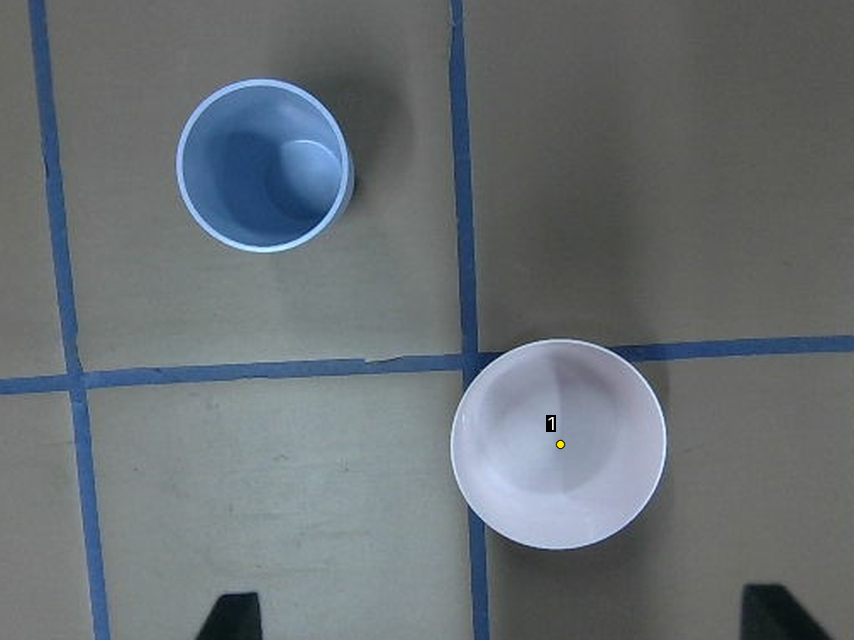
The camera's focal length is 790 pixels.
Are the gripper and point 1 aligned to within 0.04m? No.
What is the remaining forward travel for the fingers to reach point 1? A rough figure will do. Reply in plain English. Approx. 0.32m.
